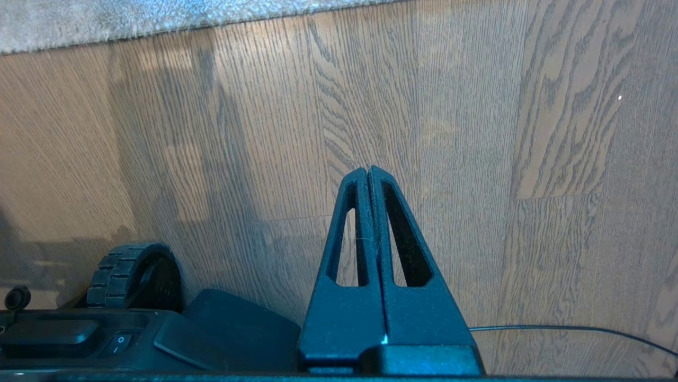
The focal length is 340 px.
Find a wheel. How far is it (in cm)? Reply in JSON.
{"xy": [135, 279], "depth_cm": 45.5}
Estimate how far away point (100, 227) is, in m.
0.538
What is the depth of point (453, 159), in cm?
45.9
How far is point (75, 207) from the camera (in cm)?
52.4
